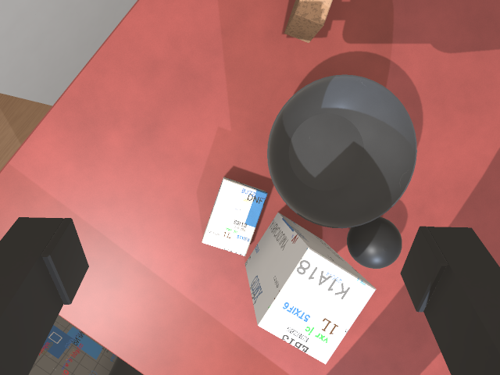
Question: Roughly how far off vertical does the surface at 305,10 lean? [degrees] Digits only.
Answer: 90

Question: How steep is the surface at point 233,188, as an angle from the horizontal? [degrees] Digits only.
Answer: 0

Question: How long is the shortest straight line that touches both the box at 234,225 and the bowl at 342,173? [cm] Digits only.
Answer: 1.4

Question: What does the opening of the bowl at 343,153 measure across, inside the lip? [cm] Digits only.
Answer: 12.1

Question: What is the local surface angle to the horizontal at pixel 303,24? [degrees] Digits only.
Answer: 90

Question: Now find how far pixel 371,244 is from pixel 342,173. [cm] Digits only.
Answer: 7.3

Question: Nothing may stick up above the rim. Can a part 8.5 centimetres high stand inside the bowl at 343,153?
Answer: No.

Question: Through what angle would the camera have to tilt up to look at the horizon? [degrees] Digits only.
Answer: 82

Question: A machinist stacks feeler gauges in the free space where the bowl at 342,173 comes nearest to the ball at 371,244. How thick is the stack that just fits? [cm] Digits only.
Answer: 0.8

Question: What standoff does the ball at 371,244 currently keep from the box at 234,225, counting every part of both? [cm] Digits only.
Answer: 8.2

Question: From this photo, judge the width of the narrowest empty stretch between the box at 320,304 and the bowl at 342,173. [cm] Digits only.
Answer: 1.0

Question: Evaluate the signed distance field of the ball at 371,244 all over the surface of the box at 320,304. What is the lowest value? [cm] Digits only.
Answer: 1.7

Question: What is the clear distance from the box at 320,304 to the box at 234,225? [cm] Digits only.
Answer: 0.7

